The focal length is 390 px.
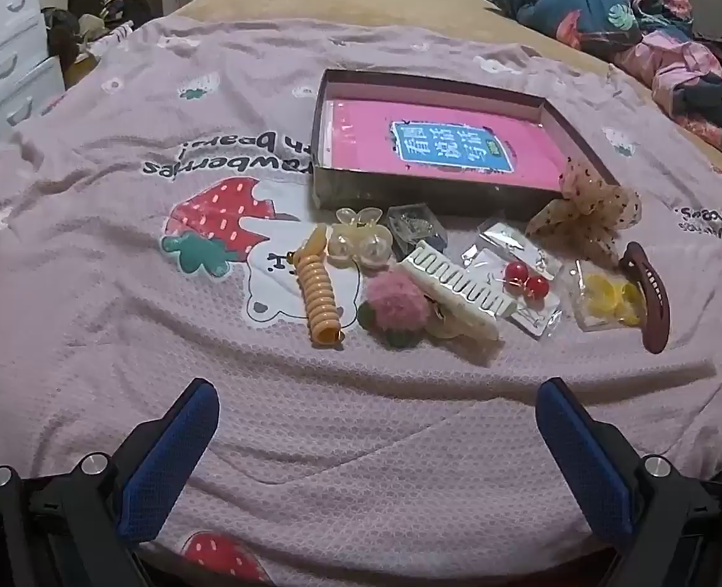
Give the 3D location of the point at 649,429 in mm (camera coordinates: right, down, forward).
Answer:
(198, 97, 202)

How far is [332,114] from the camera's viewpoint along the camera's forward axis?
16.11 inches

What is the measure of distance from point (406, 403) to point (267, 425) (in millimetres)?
77

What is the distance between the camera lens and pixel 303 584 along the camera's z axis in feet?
0.521

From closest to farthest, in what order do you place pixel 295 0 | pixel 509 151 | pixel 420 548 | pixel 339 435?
pixel 420 548 → pixel 339 435 → pixel 509 151 → pixel 295 0

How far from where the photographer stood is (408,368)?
0.219m

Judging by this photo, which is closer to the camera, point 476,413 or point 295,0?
point 476,413

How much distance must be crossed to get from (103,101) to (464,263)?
49.4cm

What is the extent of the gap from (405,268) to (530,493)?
6.04 inches

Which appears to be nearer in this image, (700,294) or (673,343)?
(673,343)

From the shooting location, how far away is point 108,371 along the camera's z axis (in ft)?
0.656

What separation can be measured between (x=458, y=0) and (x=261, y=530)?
5.475 feet

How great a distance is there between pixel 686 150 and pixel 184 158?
0.786 meters

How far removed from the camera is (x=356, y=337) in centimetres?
23.3

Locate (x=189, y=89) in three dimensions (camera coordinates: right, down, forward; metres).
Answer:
(-0.224, -0.258, 0.414)

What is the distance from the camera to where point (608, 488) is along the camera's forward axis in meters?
0.062

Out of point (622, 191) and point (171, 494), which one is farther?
point (622, 191)

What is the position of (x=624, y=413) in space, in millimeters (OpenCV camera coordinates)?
(176, 83, 210)

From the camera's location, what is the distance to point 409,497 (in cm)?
17.9

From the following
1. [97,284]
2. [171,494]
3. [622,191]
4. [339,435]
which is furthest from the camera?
[622,191]

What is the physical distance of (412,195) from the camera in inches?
11.69

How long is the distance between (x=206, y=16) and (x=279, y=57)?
517 mm

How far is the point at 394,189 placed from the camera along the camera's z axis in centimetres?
29.2
